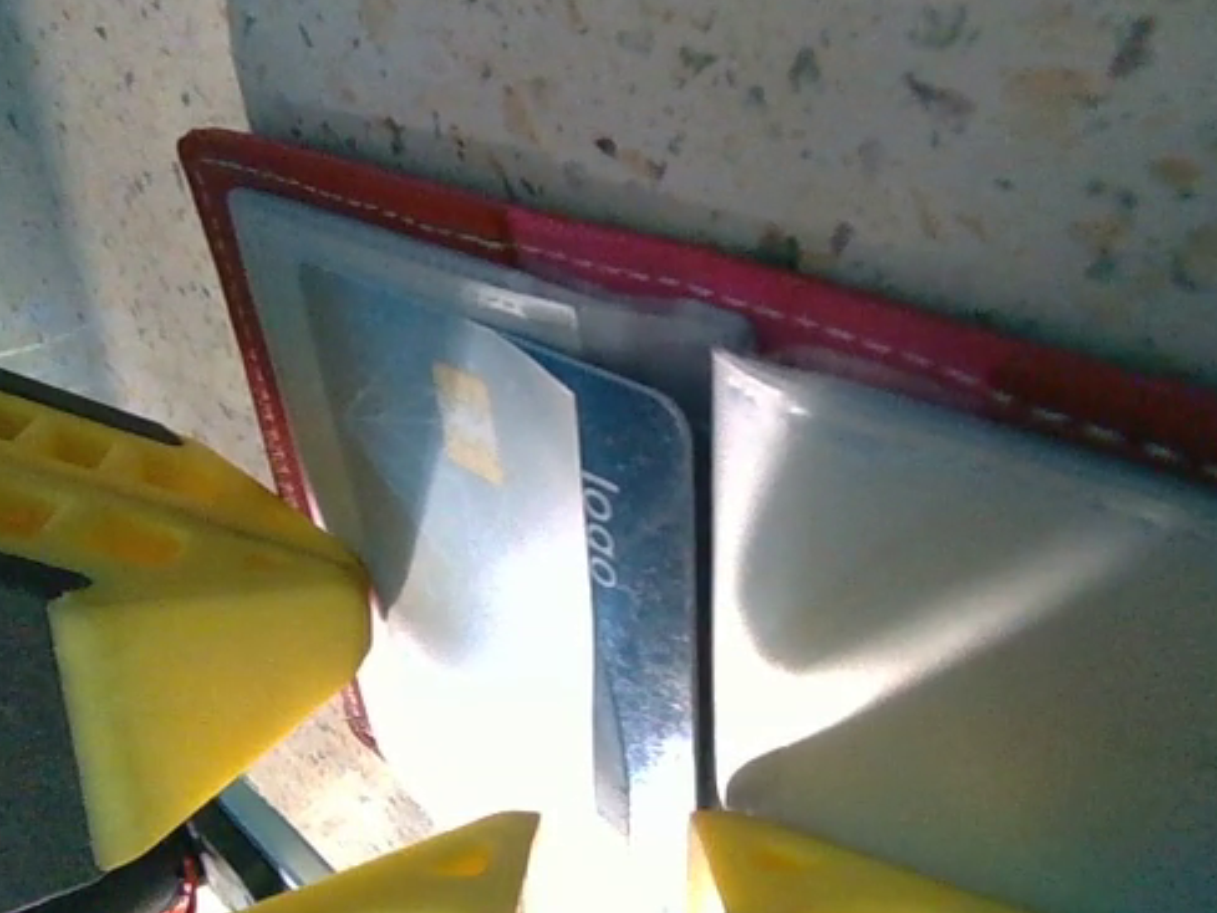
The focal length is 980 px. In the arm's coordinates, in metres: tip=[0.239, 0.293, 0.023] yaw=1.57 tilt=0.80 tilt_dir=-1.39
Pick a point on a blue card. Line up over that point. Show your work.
Blue card: at (548, 538)
Spot straight below the gripper: (670, 812)
Gap right in the picture ≈ -0.016 m
Gap up in the picture ≈ 0.026 m
Picture right, in the arm's axes = (cos(yaw), sin(yaw)) = (cos(1.57), sin(1.57)) = (0.001, 1.000)
Picture up, in the arm's axes = (-sin(yaw), cos(yaw)) = (-1.000, 0.001)
Move = gap right × picture right + gap up × picture up = -0.016 × (0.001, 1.000) + 0.026 × (-1.000, 0.001) = (-0.026, -0.016) m
Target = tip + move = (0.239, 0.293) + (-0.026, -0.016) = (0.213, 0.277) m
Distance to move = √((-0.026)² + (-0.016)²) = 0.031 m
Lined up already (within 0.02 m)? 0.031 ≥ 0.02, so no
